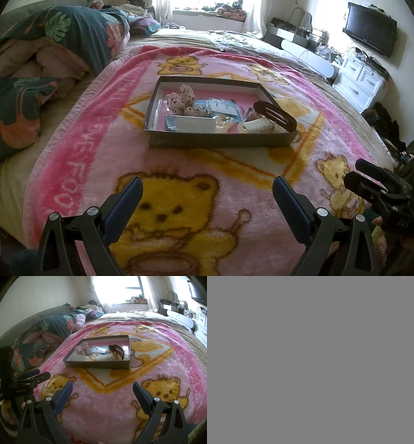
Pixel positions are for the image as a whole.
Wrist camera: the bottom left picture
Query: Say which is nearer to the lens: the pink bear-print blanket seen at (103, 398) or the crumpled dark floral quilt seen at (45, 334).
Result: pink bear-print blanket
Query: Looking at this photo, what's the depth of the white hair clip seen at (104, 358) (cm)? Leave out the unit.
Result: 29.3
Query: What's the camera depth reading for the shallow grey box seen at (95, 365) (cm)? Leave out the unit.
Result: 30.2
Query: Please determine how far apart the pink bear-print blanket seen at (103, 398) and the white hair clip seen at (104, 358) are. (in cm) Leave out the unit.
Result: 14.7
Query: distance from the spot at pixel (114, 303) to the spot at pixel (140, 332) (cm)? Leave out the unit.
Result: 256.8
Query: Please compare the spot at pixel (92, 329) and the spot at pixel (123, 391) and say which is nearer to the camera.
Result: spot at pixel (123, 391)
